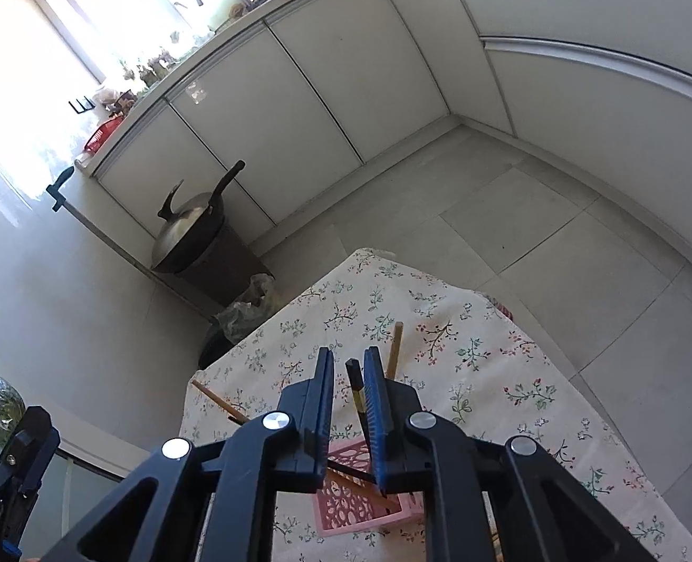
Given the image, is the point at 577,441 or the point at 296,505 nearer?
the point at 577,441

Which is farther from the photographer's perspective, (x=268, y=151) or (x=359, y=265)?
(x=268, y=151)

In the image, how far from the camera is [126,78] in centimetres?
111.4

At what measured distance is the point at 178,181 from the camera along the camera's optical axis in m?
1.01

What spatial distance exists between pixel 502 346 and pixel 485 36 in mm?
742

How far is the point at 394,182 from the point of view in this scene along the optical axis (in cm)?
115.4

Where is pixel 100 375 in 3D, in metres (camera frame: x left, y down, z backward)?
(0.597, 0.231, -0.599)

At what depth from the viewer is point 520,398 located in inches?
10.83

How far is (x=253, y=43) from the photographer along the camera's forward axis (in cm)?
79.8

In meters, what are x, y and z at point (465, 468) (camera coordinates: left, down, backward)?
(-0.026, 0.041, -0.059)

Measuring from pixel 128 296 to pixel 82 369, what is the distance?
33.5 cm

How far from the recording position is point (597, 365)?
443mm

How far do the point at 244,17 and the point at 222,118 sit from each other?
357 millimetres

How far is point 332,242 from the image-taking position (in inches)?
44.15

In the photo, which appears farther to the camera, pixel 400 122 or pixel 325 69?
pixel 400 122

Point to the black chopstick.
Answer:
(359, 395)

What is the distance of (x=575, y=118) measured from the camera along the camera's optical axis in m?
0.51

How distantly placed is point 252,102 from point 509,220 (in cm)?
86.7
